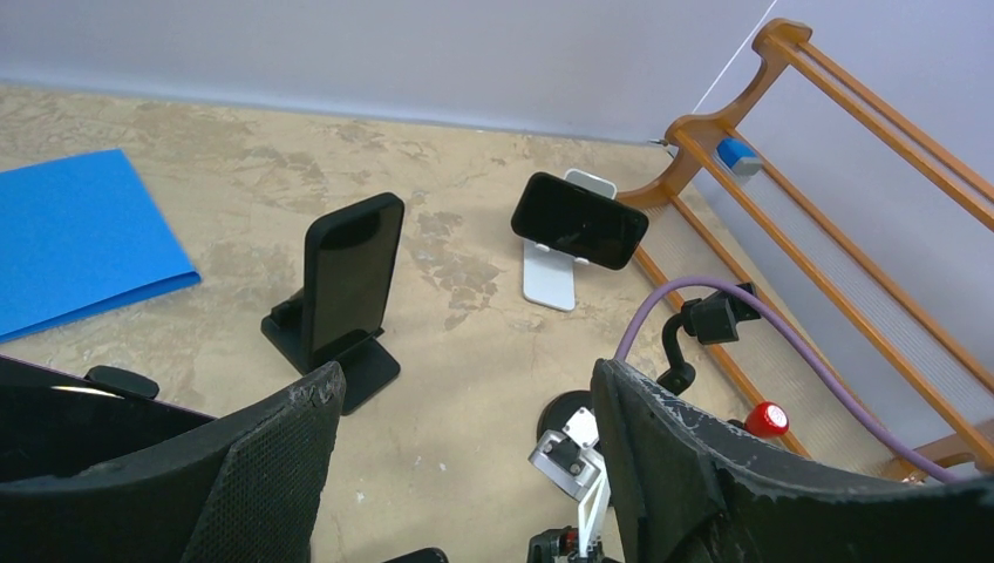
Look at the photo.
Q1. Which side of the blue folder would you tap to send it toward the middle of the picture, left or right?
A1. left

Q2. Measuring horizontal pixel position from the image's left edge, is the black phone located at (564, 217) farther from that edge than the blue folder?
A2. yes

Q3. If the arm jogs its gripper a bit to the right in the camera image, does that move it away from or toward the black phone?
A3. toward

